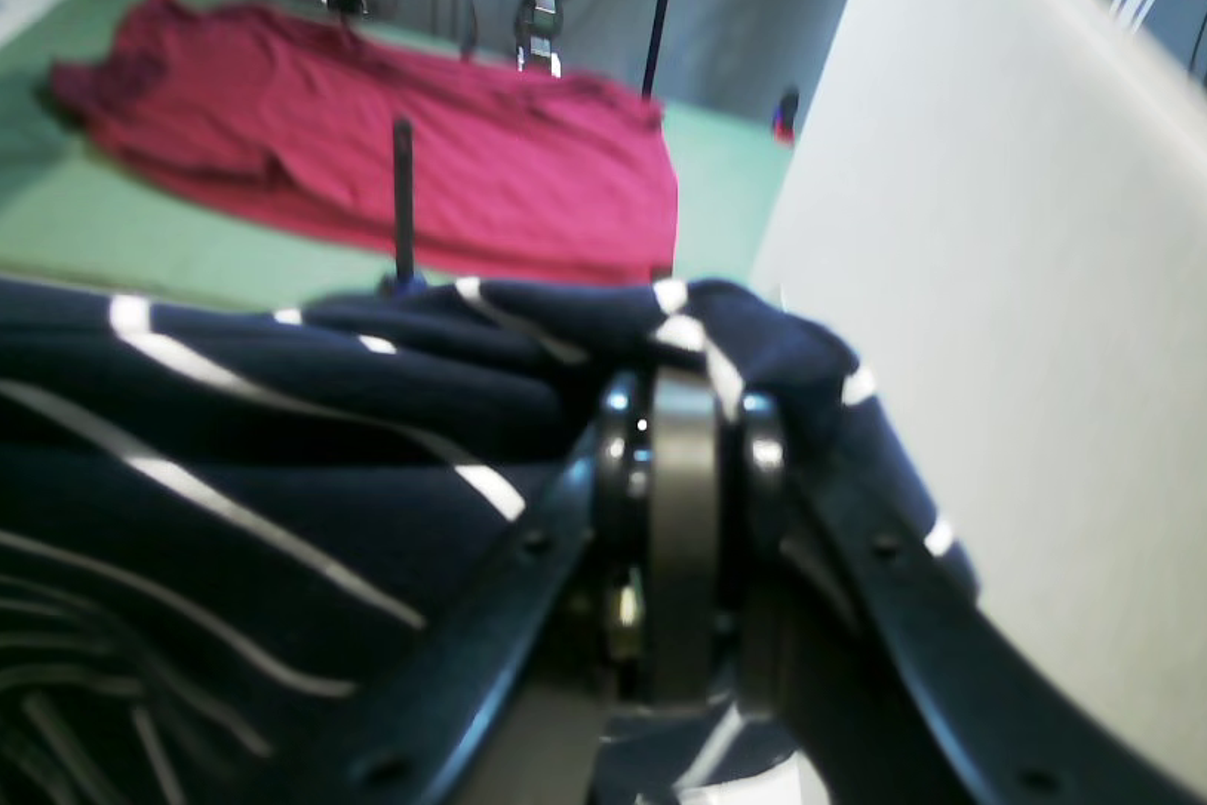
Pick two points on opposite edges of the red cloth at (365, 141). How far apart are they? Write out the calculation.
Actual size ~ 72.4 cm
Edges: (51, 75), (677, 207)
Size in pixels = sqrt((677 - 51)**2 + (207 - 75)**2) = 640 px
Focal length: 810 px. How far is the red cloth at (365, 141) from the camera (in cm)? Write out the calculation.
Distance = focal length * actual size / size in pixels = 810 * 72.4 / 640 = 91.6 cm
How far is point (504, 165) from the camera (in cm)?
97.6
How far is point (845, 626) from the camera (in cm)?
7.7
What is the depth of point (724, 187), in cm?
106.7
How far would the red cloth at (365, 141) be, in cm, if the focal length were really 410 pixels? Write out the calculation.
Distance = focal length * actual size / size in pixels = 410 * 72.4 / 640 = 46.4 cm
